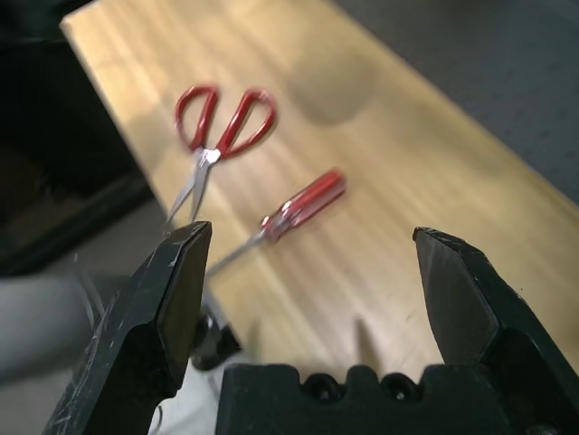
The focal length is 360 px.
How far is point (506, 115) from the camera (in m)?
0.304
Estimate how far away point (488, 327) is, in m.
0.081
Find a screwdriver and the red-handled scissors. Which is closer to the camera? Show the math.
Screwdriver: pixel (328, 188), depth ~ 32.1 cm
Red-handled scissors: pixel (205, 156), depth ~ 36.4 cm
Depths: 32.1 < 36.4
Closer: screwdriver
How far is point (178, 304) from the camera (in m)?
0.092
